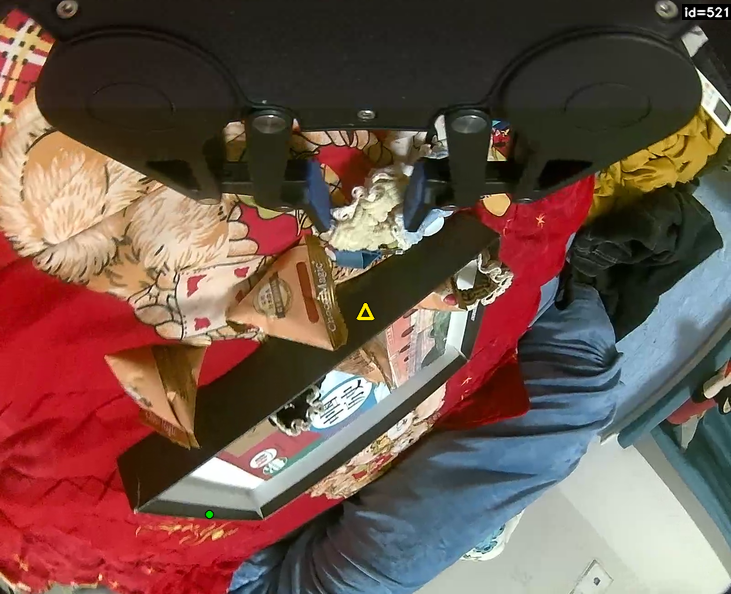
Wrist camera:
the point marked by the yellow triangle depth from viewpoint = 204 millimeters.
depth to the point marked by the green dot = 236 millimeters.
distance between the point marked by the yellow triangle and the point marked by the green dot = 229 millimeters.
